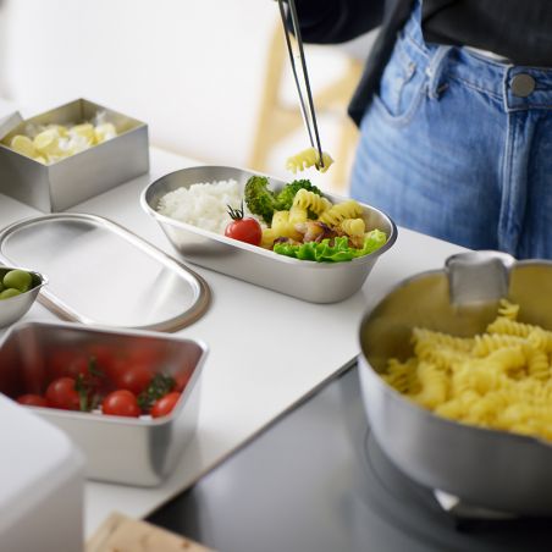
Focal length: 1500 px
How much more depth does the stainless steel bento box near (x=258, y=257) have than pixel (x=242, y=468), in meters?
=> 0.168 m.
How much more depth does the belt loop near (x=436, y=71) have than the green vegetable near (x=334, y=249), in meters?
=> 0.220 m.
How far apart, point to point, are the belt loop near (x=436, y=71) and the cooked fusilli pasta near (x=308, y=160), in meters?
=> 0.237 m.
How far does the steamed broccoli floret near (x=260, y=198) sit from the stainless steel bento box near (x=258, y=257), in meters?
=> 0.075 m.
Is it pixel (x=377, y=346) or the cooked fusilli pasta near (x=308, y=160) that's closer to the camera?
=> Pixel (x=377, y=346).
